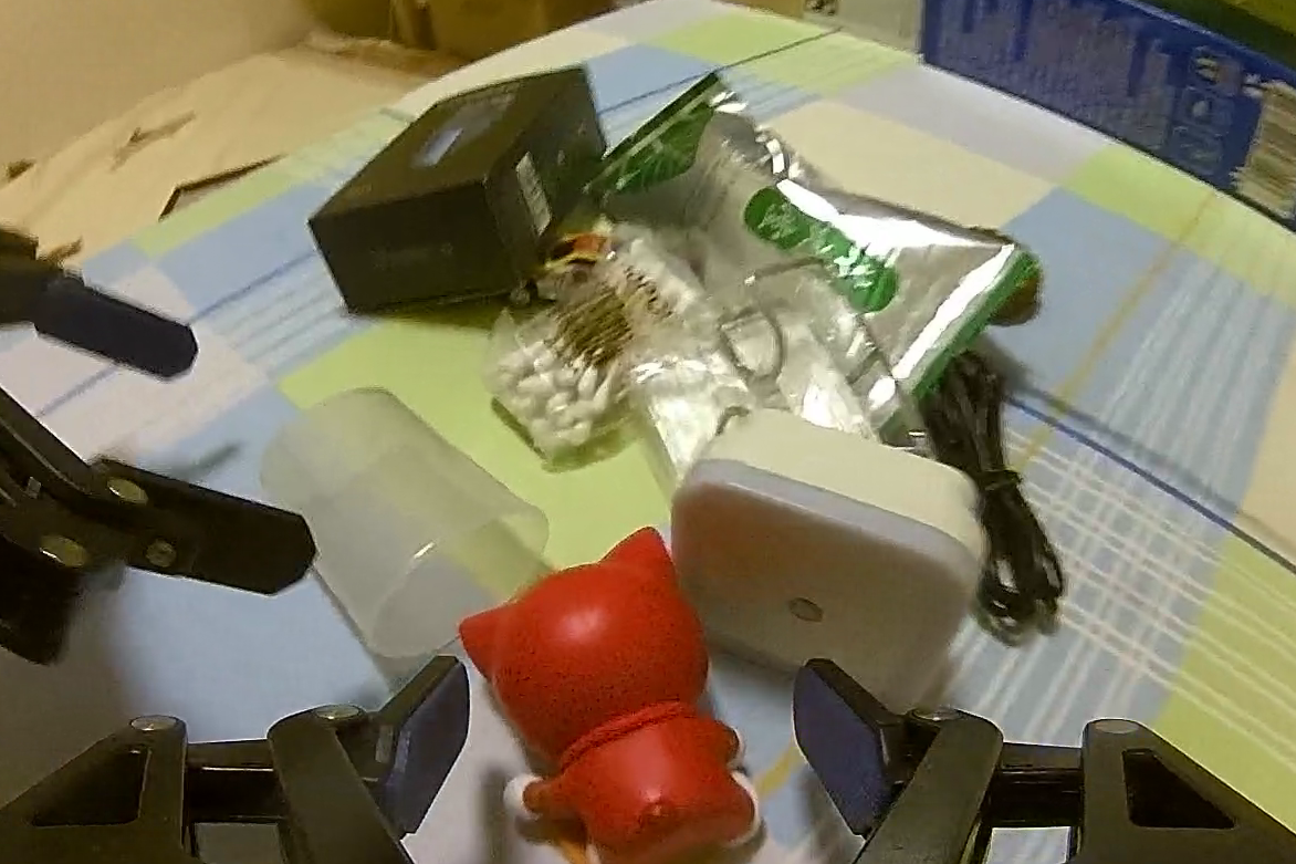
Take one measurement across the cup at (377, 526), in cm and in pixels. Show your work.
Actual span ≈ 5.0 cm
Opposite edges: (317, 571), (470, 459)
Apparent span = sqrt((470 - 317)^2 + (571 - 459)^2) = 190 px
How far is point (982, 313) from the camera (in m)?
0.24
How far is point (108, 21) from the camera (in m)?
1.19
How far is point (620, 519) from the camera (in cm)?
23.3
